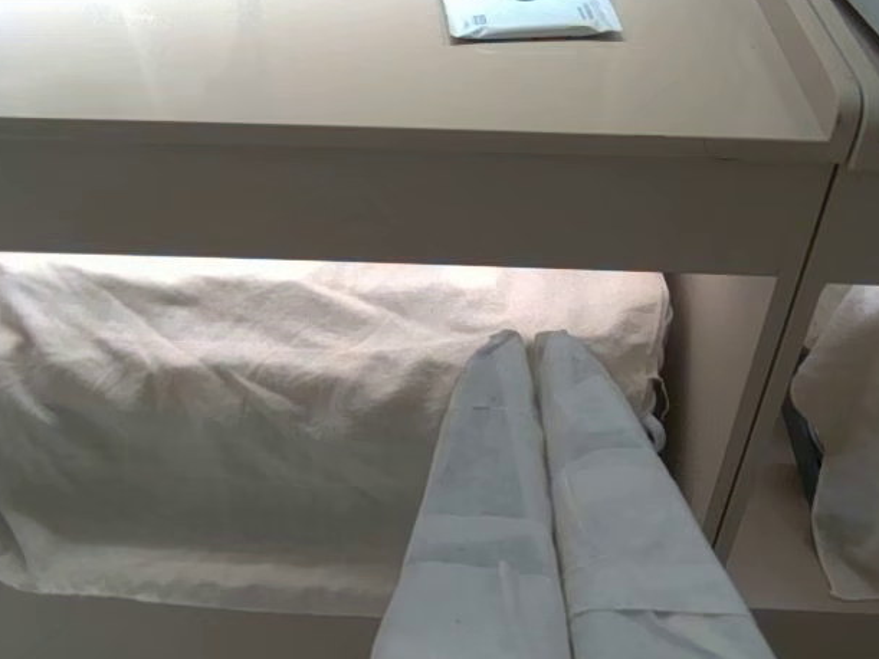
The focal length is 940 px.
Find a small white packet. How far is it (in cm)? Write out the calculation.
Pixel: (561, 7)
Edge pixels: (446, 16), (611, 6)
Span in pixels = √((611 - 446)² + (16 - 6)²) = 165 px
Physical span ≈ 12.0 cm
Distance from the camera = focal length · physical span / span in pixels = 940 · 12.0 / 165 = 68.4 cm
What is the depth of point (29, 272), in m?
0.91
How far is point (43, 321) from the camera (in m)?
0.92
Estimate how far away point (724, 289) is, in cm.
75.7
